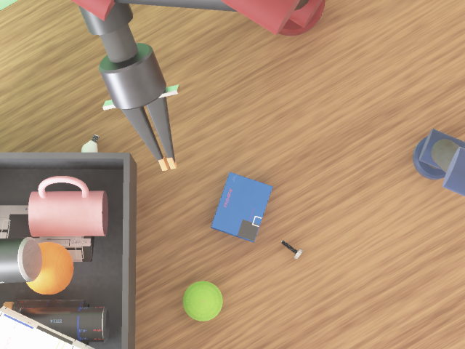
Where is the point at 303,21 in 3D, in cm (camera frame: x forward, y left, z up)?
(221.0, -10.9, 23.5)

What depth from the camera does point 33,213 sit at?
2.170 m

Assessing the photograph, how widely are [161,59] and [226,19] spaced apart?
12.4cm

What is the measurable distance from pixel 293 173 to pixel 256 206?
0.285 feet

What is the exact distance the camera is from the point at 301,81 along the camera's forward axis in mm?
2317

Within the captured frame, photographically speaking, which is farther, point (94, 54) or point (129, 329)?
point (94, 54)

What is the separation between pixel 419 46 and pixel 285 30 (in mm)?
222

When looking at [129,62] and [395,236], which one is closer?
[129,62]

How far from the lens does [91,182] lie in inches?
90.46

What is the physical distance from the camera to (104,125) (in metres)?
2.309

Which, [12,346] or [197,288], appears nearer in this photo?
[12,346]

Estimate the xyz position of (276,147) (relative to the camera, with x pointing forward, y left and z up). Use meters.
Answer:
(2.307, -0.071, 0.044)

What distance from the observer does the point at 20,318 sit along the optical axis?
208.8cm

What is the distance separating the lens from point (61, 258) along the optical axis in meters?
2.155

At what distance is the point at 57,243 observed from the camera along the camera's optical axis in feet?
7.249

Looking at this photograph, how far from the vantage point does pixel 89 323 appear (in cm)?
214.3

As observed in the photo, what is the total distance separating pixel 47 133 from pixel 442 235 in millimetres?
654
